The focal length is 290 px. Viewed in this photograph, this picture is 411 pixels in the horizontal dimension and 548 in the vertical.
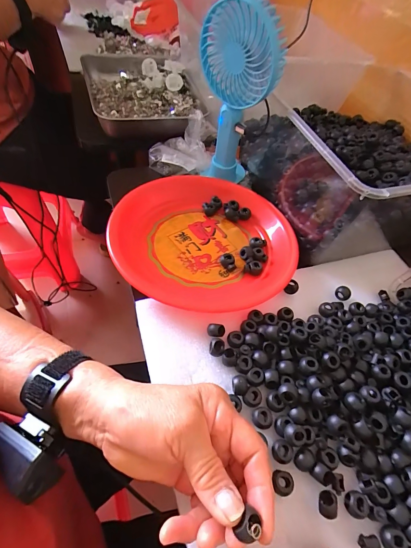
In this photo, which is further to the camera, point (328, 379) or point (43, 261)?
point (43, 261)

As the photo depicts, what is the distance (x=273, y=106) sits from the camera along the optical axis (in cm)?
60.1

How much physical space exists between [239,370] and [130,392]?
0.359 ft

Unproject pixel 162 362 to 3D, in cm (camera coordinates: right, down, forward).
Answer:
(-4.2, 8.7, 28.8)

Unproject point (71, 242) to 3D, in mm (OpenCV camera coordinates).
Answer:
(-567, -131, 1241)

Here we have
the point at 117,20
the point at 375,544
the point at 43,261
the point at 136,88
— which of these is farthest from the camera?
the point at 43,261

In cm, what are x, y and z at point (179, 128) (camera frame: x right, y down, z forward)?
(-4.3, -23.8, 48.0)

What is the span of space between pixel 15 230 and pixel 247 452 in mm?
1385

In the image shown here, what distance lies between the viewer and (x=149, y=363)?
28.7 cm

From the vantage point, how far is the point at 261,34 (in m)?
0.304

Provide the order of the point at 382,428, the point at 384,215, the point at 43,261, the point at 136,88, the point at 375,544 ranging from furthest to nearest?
1. the point at 43,261
2. the point at 136,88
3. the point at 384,215
4. the point at 382,428
5. the point at 375,544

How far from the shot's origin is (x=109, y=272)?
120.2 centimetres

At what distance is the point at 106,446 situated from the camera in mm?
209

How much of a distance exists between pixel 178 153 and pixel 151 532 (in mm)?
555

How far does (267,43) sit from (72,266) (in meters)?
1.087

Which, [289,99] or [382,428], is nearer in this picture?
[382,428]

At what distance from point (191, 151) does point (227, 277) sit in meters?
0.242

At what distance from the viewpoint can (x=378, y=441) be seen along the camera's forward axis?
0.250m

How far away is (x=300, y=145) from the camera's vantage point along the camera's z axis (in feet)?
1.362

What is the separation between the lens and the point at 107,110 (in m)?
0.529

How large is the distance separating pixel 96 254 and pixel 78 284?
0.210 metres

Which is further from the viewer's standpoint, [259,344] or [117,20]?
[117,20]

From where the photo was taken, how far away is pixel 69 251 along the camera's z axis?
123.3 centimetres
